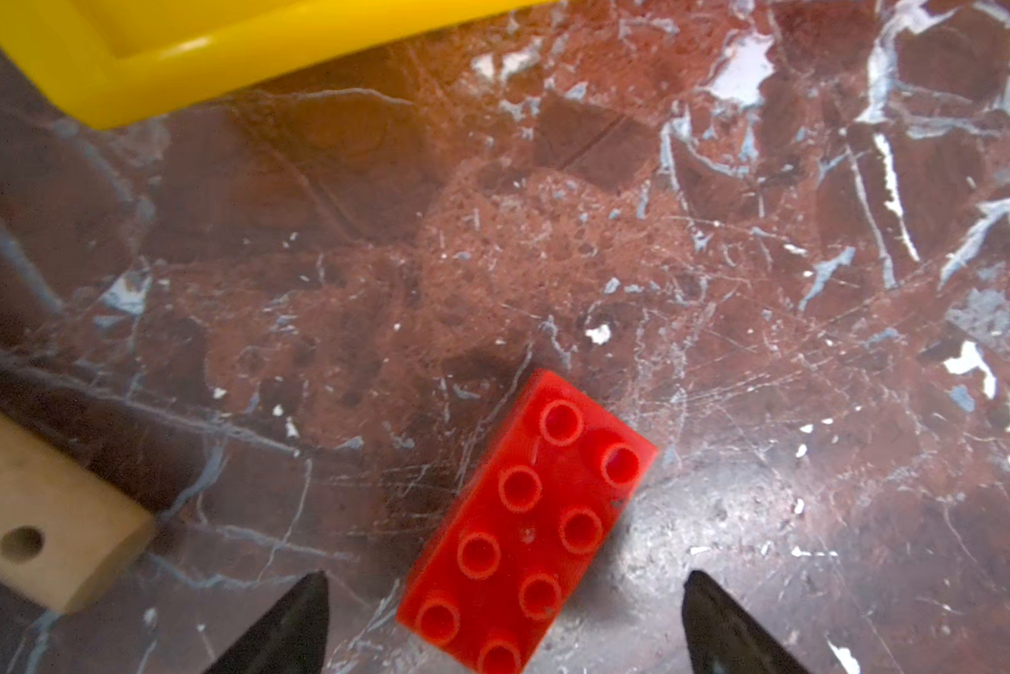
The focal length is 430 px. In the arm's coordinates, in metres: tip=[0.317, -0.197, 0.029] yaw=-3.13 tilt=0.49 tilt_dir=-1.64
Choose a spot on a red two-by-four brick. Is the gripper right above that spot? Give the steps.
Red two-by-four brick: pixel (505, 558)
Where the gripper would land: (501, 595)
Gap right in the picture ≈ 0.001 m
Gap up in the picture ≈ 0.008 m
Picture right, in the arm's axes = (cos(yaw), sin(yaw)) = (cos(-3.13), sin(-3.13)) = (-1.000, -0.012)
Picture up, in the arm's axes = (-sin(yaw), cos(yaw)) = (0.012, -1.000)
Move = gap right × picture right + gap up × picture up = 0.001 × (-1.000, -0.012) + 0.008 × (0.012, -1.000) = (-0.001, -0.008) m
Target = tip + move = (0.317, -0.197) + (-0.001, -0.008) = (0.316, -0.205) m
Length of the move = √((-0.001)² + (-0.008)²) = 0.008 m
Lined up (within 0.02 m)? 0.008 < 0.02, so yes
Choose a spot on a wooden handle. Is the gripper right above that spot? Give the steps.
Wooden handle: pixel (18, 506)
Where the gripper would land: (501, 595)
Gap right in the picture ≈ -0.100 m
Gap up in the picture ≈ 0.022 m
Picture right, in the arm's axes = (cos(yaw), sin(yaw)) = (cos(-3.13), sin(-3.13)) = (-1.000, -0.012)
Picture up, in the arm's axes = (-sin(yaw), cos(yaw)) = (0.012, -1.000)
Move = gap right × picture right + gap up × picture up = -0.100 × (-1.000, -0.012) + 0.022 × (0.012, -1.000) = (0.100, -0.021) m
Target = tip + move = (0.317, -0.197) + (0.100, -0.021) = (0.417, -0.218) m
Length of the move = √(0.100² + (-0.021)²) = 0.102 m
Lined up (within 0.02 m)? 0.102 ≥ 0.02, so no
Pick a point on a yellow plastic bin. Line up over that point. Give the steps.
Yellow plastic bin: pixel (127, 49)
Where the gripper would land: (501, 595)
Gap right in the picture ≈ -0.067 m
Gap up in the picture ≈ 0.102 m
Picture right, in the arm's axes = (cos(yaw), sin(yaw)) = (cos(-3.13), sin(-3.13)) = (-1.000, -0.012)
Picture up, in the arm's axes = (-sin(yaw), cos(yaw)) = (0.012, -1.000)
Move = gap right × picture right + gap up × picture up = -0.067 × (-1.000, -0.012) + 0.102 × (0.012, -1.000) = (0.068, -0.101) m
Target = tip + move = (0.317, -0.197) + (0.068, -0.101) = (0.385, -0.298) m
Length of the move = √(0.068² + (-0.101)²) = 0.122 m
Lined up before moving (within 0.02 m)? 0.122 ≥ 0.02, so no
